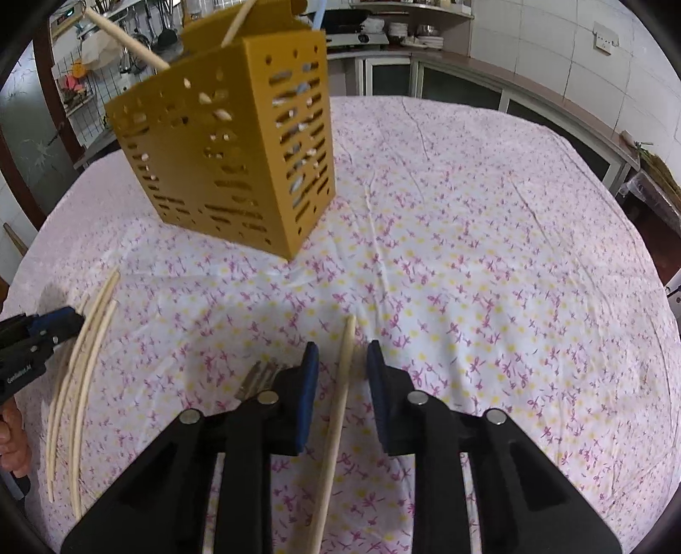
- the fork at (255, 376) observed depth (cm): 12.5
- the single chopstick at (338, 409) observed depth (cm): 11.3
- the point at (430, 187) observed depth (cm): 20.1
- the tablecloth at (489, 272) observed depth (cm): 15.0
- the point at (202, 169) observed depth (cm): 12.7
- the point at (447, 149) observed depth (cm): 24.0
